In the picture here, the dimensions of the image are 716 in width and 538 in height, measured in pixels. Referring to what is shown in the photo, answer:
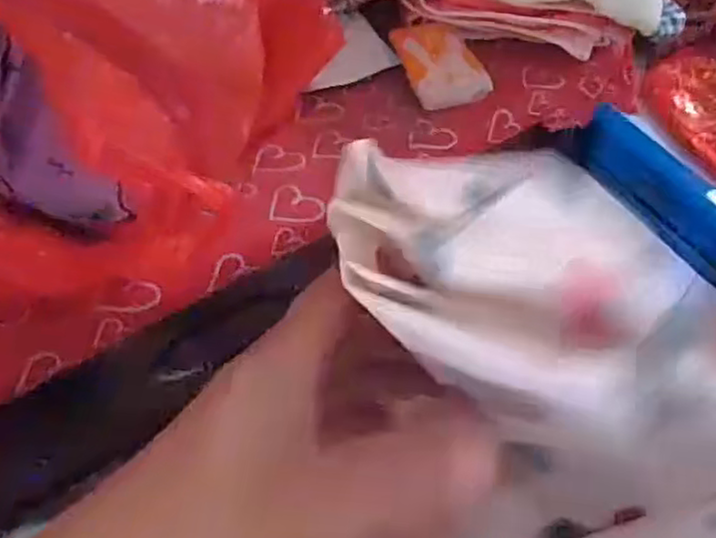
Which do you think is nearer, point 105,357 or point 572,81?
point 105,357

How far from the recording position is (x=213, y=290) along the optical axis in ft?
1.446

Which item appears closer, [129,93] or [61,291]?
[129,93]

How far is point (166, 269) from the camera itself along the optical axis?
16.66 inches

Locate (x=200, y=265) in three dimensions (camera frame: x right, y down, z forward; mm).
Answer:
(-92, -6, 430)

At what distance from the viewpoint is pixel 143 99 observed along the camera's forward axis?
0.323 m

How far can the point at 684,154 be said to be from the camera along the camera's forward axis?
0.714 m

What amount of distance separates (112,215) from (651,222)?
0.586 m

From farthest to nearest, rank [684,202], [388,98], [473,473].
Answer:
[684,202]
[388,98]
[473,473]

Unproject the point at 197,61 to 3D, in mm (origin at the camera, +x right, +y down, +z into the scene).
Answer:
(-84, -112, 365)

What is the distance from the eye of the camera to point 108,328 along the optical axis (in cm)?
42.4

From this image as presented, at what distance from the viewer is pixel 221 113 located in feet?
1.213

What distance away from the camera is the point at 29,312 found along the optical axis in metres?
0.409

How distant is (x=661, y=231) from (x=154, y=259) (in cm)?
57.2

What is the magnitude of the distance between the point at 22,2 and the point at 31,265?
168 mm

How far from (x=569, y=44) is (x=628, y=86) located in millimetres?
159

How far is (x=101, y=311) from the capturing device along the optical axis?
0.421 m

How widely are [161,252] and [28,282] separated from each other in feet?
0.225

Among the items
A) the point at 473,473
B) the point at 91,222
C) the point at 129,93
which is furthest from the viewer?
the point at 91,222

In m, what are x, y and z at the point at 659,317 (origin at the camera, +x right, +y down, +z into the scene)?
(0.079, 0.012, 0.175)

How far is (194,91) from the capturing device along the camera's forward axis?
1.166 feet

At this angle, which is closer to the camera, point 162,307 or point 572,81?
point 162,307
